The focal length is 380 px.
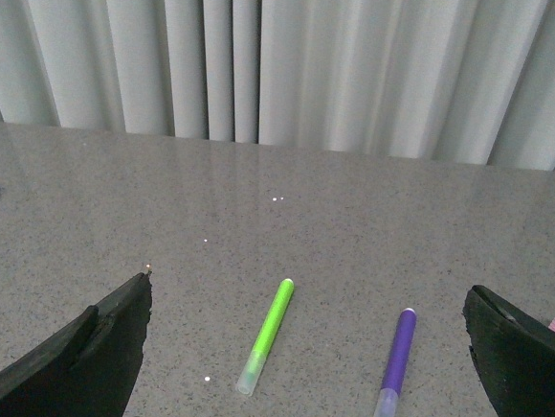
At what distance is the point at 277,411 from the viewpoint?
0.303 metres

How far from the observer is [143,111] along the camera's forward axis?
2.415ft

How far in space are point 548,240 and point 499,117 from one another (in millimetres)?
240

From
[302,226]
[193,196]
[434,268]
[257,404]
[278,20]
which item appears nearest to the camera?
[257,404]

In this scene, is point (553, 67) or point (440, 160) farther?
point (440, 160)

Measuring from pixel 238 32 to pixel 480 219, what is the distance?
478 mm

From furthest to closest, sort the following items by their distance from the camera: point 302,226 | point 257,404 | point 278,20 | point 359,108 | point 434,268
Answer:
point 359,108
point 278,20
point 302,226
point 434,268
point 257,404

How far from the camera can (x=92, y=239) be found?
47.7 cm

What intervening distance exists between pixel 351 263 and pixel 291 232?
0.091 metres

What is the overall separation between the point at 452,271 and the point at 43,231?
20.22 inches

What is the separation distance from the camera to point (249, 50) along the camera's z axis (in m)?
0.645

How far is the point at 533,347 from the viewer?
0.077 meters

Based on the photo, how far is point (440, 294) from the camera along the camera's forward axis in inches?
16.65

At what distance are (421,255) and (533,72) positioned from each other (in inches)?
16.18

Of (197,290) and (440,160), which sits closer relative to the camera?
(197,290)

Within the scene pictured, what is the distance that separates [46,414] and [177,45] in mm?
685

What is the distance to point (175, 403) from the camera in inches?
12.04

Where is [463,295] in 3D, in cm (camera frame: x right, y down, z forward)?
(20.5, 9.6, 42.4)

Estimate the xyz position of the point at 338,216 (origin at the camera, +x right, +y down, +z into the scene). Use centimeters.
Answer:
(8.6, 1.1, 54.2)

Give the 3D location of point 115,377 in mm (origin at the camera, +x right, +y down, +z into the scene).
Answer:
(-35, 36, 81)

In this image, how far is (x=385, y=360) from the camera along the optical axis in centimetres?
34.9

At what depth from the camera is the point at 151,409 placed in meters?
0.301

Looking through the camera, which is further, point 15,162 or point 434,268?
point 15,162
